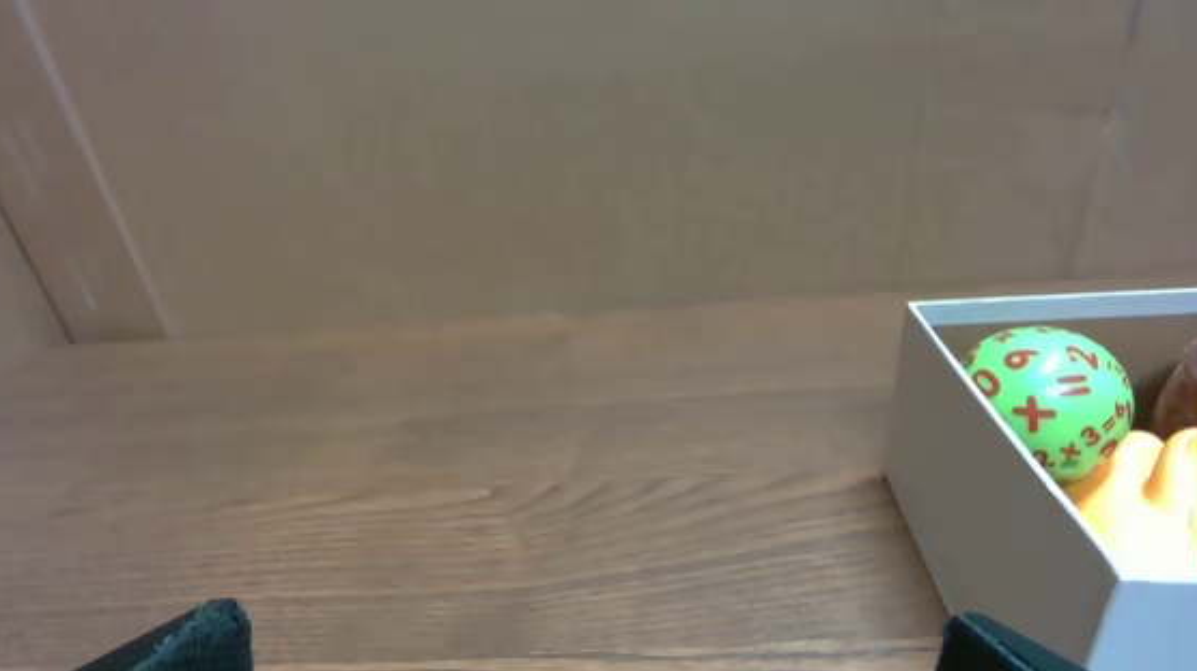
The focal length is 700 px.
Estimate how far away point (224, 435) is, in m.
0.492
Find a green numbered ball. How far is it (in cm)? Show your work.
Pixel: (1045, 375)
Edge pixels: (1008, 332), (1112, 450)
Span in the image = √((1112 − 1008)² + (450 − 332)²) = 157 px
True span ≈ 5.8 cm
Distance from the camera = focal length × true span / span in the image = 700 × 5.8 / 157 = 25.9 cm
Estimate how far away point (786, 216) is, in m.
0.576
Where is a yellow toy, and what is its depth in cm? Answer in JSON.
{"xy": [1142, 495], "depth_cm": 26.5}
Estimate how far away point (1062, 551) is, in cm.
21.1
